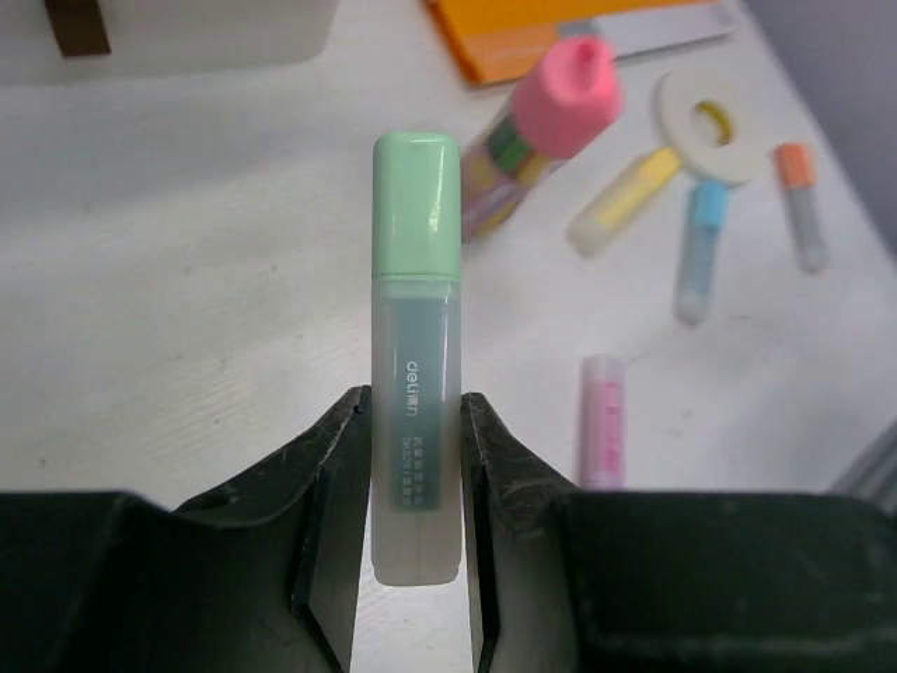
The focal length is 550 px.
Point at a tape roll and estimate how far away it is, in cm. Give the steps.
Pixel: (690, 91)
Opposite edges: (676, 71), (740, 183)
Size in pixels = sqrt((740 - 676)^2 + (183 - 71)^2) = 129 px
Physical size: about 10.7 cm
Depth = focal length * physical size / size in pixels = 550 * 10.7 / 129 = 45.6 cm
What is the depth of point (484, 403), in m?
0.13
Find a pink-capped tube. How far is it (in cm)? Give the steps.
Pixel: (603, 412)
Opposite edges: (580, 422), (624, 422)
Size in pixels = 624 - 580 = 44 px
Physical size: about 2.6 cm
Depth = focal length * physical size / size in pixels = 550 * 2.6 / 44 = 32.5 cm
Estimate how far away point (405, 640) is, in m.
0.26
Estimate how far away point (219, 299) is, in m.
0.27
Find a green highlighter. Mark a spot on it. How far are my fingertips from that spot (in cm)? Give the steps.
Where the fingertips would meet: pixel (418, 404), depth: about 14.9 cm
Green highlighter: pixel (415, 300), depth: about 13.8 cm
Ahead = object depth - fingertip depth = 13.8 - 14.9 = -1.1 cm
Right of the fingertips: about 0.0 cm
Down from the fingertips: about -2.7 cm
Total distance = sqrt(ahead^2 + right^2 + down^2) = sqrt((-1.1)^2 + 0.0^2 + (-2.7)^2) = 2.9 cm
